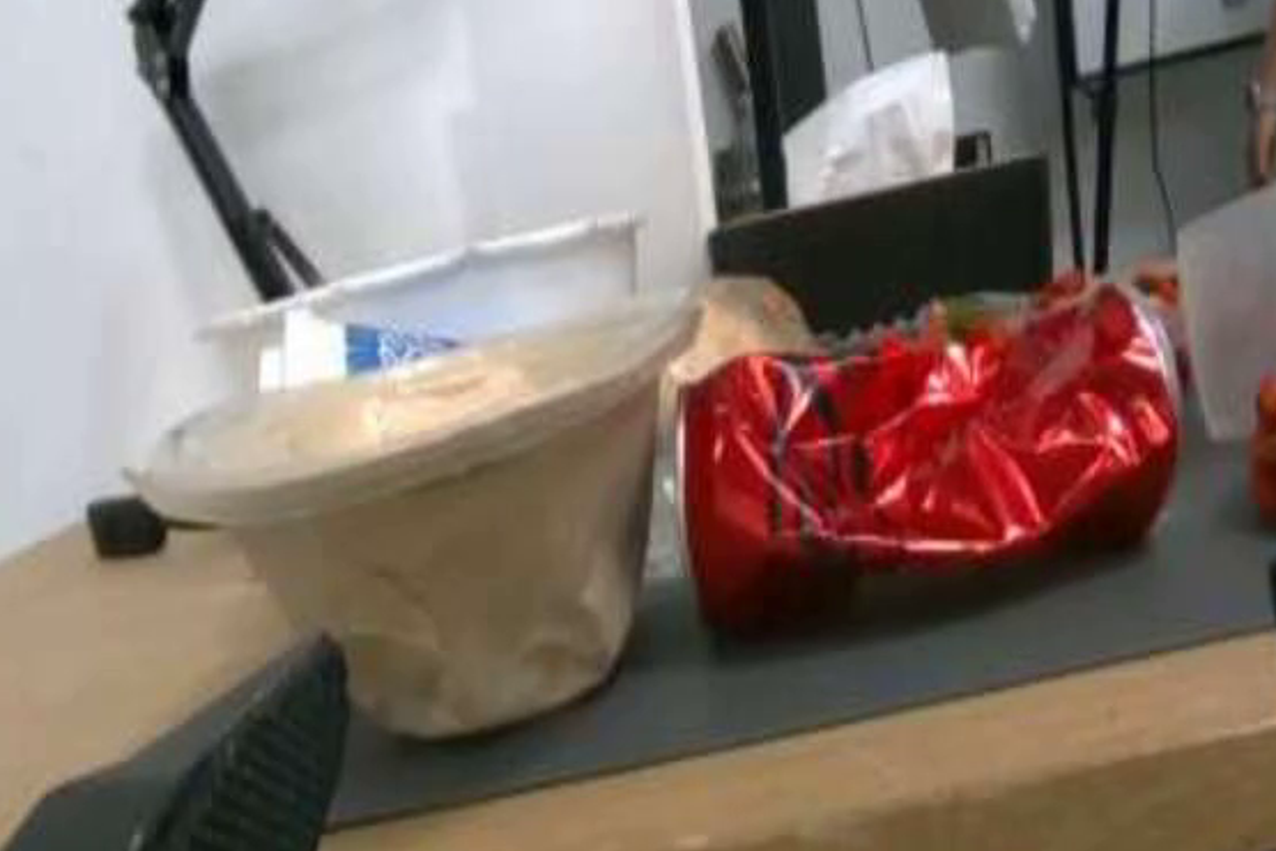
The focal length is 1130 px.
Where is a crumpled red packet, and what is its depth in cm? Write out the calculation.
Pixel: (925, 456)
Opposite edges: (687, 514), (1176, 396)
Size in the image = √((1176 − 687)² + (514 − 396)²) = 503 px
Actual size ≈ 12.6 cm
Distance = focal length × actual size ÷ size in the image = 1130 × 12.6 ÷ 503 = 28.3 cm
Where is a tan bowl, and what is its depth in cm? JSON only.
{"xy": [444, 523], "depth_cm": 23.3}
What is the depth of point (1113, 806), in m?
0.214
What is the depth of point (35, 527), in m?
0.866
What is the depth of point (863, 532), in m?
0.280
